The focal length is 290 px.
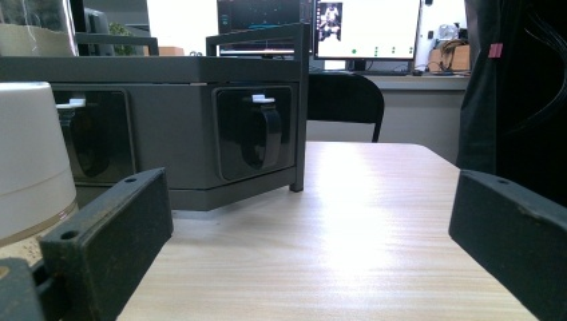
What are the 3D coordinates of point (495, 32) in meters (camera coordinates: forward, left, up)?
(1.128, -0.835, 0.503)

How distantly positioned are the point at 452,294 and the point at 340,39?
1.822 metres

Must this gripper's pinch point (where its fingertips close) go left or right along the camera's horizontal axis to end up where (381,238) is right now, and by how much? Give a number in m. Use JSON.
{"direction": "right", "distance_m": 0.057}

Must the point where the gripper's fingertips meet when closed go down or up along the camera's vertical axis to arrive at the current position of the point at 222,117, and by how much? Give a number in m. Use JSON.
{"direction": "up", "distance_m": 0.037}

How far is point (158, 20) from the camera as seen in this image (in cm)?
405.1

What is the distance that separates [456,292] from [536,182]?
141.2 cm

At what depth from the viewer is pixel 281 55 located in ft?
6.128

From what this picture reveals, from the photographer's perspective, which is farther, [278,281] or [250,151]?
[250,151]

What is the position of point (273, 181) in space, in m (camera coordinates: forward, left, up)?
(0.236, 0.007, -0.016)

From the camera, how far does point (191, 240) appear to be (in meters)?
0.187

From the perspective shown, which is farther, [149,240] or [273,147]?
[273,147]

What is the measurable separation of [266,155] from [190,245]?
0.247 feet

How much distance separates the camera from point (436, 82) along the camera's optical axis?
1515mm

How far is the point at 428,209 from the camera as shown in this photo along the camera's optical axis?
236 mm

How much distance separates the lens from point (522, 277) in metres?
0.072

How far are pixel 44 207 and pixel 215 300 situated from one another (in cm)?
8.3

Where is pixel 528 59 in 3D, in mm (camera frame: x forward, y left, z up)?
(1133, -969, 400)

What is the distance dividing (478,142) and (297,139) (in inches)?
51.05

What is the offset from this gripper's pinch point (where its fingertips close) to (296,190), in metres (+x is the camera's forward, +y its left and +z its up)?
(0.151, -0.004, -0.018)

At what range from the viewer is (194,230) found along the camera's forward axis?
200 millimetres

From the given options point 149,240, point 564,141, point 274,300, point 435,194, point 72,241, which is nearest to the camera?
point 72,241

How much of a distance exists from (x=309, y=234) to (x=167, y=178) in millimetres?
103

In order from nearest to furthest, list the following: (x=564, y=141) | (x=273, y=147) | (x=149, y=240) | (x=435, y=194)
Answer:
(x=149, y=240) → (x=273, y=147) → (x=435, y=194) → (x=564, y=141)

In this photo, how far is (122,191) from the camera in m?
0.076

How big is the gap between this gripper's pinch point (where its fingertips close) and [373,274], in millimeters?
80

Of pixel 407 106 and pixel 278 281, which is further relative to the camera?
pixel 407 106

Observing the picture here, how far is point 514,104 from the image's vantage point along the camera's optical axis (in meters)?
1.181
